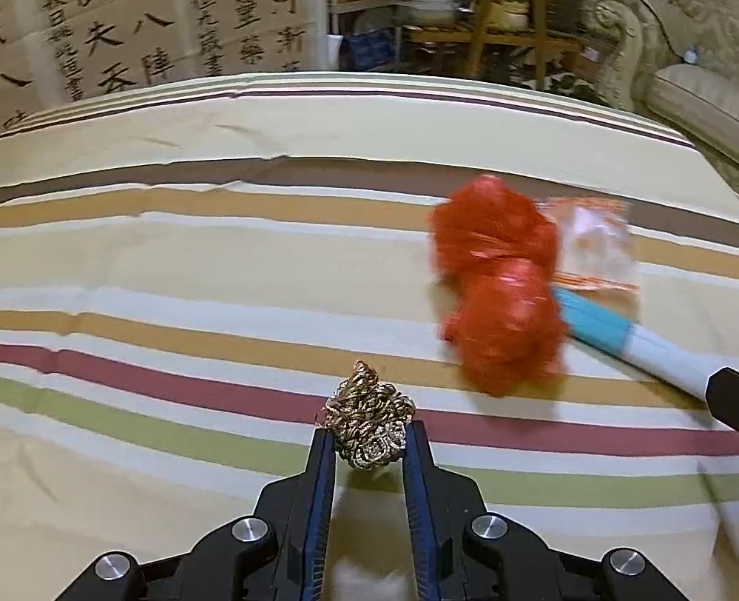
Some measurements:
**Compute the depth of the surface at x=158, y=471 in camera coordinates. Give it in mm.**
The depth is 133 mm.

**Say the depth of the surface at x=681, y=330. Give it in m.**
Roughly 0.175 m.

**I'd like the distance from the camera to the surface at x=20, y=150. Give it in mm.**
341 mm.

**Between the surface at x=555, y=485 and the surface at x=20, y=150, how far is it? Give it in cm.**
They're about 51.3 cm apart.

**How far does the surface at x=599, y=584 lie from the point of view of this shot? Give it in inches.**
2.4 in or so.

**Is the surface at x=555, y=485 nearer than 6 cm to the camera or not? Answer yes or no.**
no

